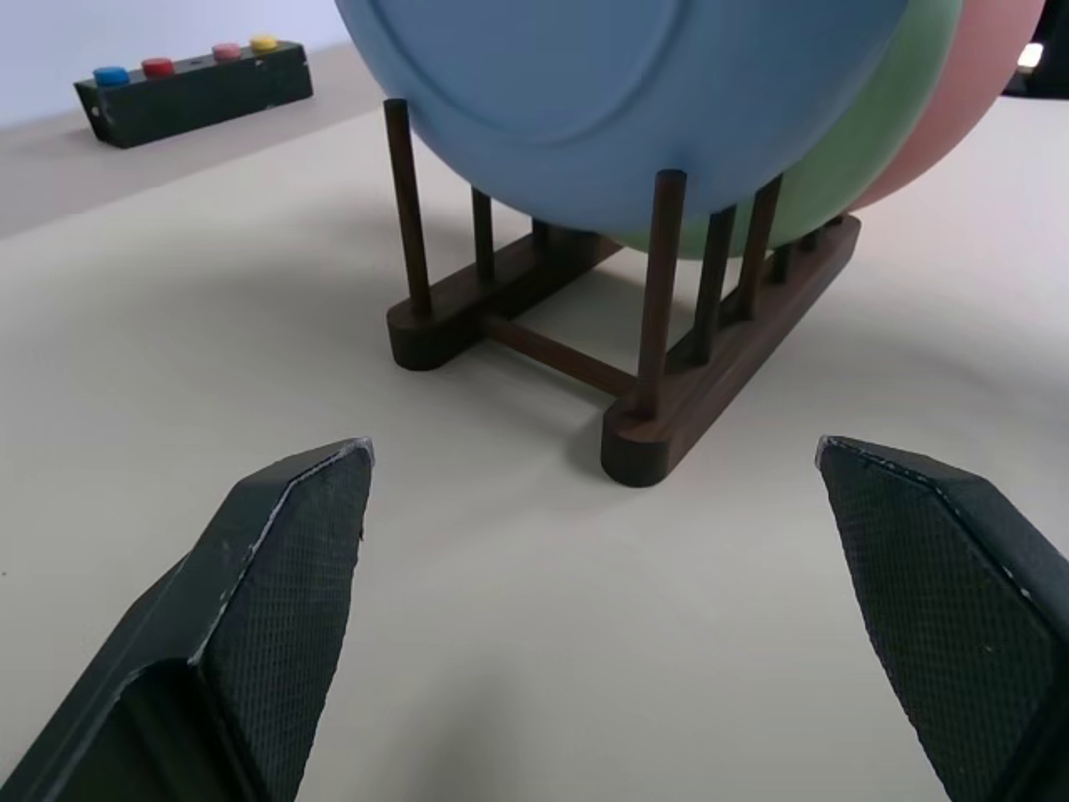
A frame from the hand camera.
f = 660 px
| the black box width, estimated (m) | 0.052 |
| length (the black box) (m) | 0.186 |
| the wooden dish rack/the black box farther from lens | black box |
